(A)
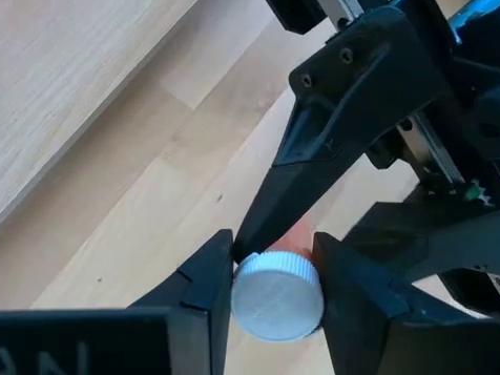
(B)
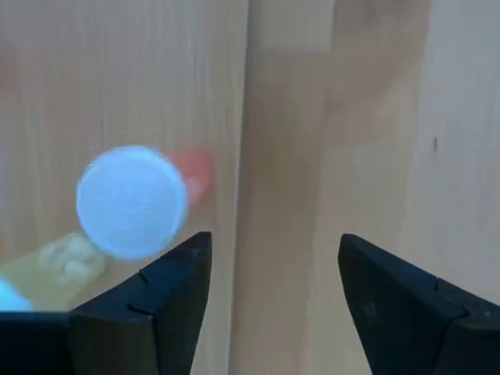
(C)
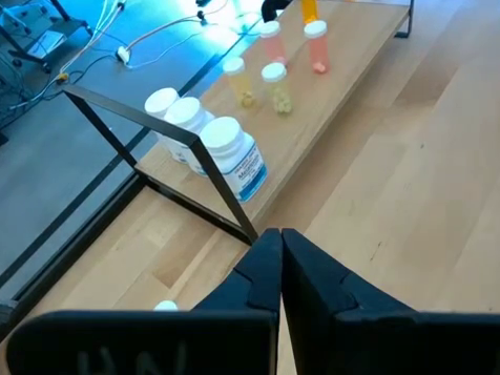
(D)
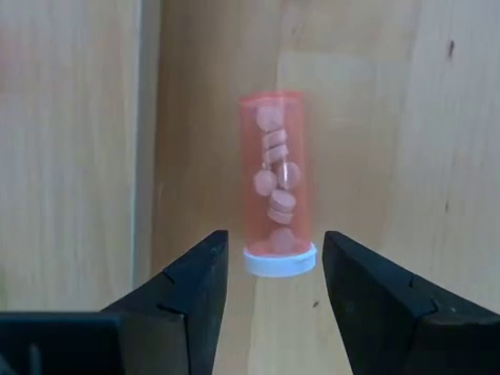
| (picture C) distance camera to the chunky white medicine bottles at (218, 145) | 0.287 meters |
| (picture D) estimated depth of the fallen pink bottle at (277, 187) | 0.134 meters |
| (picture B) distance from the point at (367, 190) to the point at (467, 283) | 0.073 meters |
